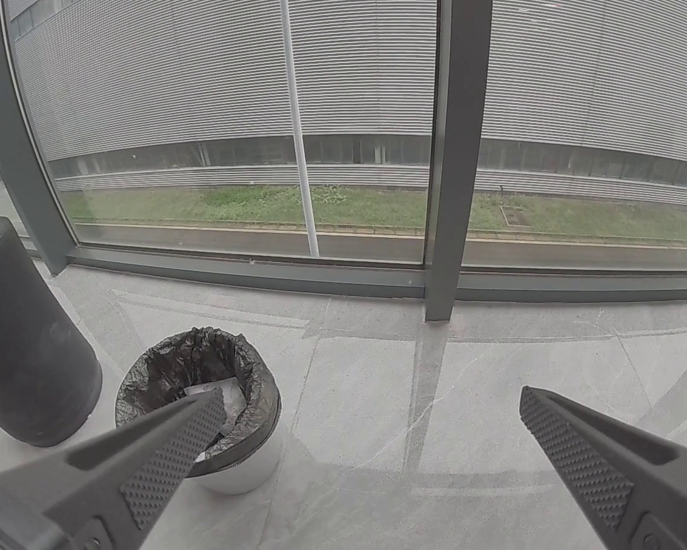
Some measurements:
Out of the spot at pixel <575, 323> and the spot at pixel <358, 438>, which is closer in? Answer: the spot at pixel <358, 438>
what depth is the spot at pixel <310, 76> at
Answer in centimetres. Answer: 60.6 cm
depth of the spot at pixel <322, 20>
Answer in centimetres. Answer: 52.0 cm
Depth of the spot at pixel <306, 418> from the viewer? Answer in centimetres. Answer: 62.3 cm
What's the distance to the spot at pixel <357, 409> from the camera position? Answer in centimetres. Answer: 62.6 cm
What is the direct line distance between the spot at pixel <306, 418> and the spot at pixel <568, 456>? Answer in centimetres. Answer: 62.6 cm
